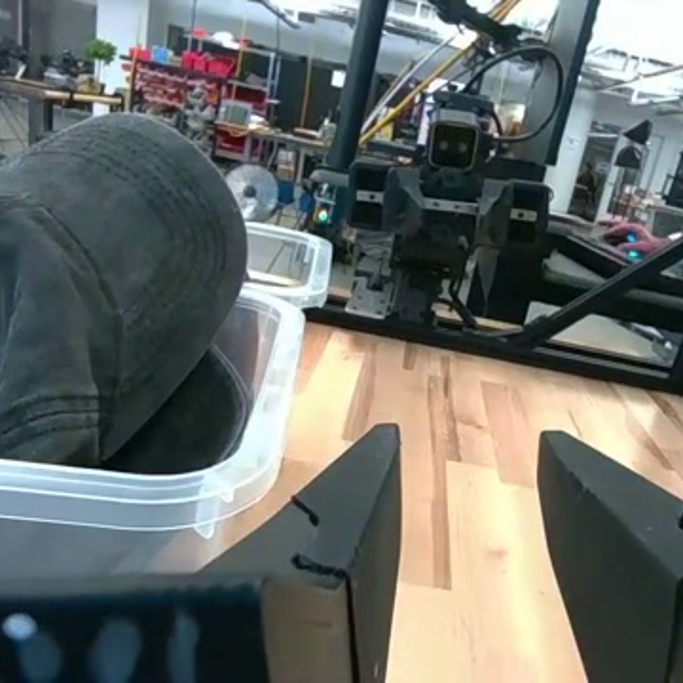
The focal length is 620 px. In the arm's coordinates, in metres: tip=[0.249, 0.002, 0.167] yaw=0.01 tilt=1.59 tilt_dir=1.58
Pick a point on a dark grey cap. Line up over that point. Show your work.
Dark grey cap: pixel (21, 285)
Where the gripper would land: below the picture
Offset right in the picture ≈ -0.151 m
Offset up in the picture ≈ 0.117 m
Picture right, in the arm's axes = (cos(yaw), sin(yaw)) = (cos(0.01), sin(0.01)) = (1.000, 0.010)
Picture up, in the arm's axes = (-sin(yaw), cos(yaw)) = (-0.010, 1.000)
Move = offset right · picture right + offset up · picture up = -0.151 · (1.000, 0.010) + 0.117 · (-0.010, 1.000) = (-0.152, 0.115) m
New position = tip + move = (0.249, 0.002) + (-0.152, 0.115) = (0.097, 0.117) m
Length of the move = √((-0.152)² + 0.115²) = 0.191 m
Lined up to begin with (within 0.02 m)? 0.191 ≥ 0.02, so no
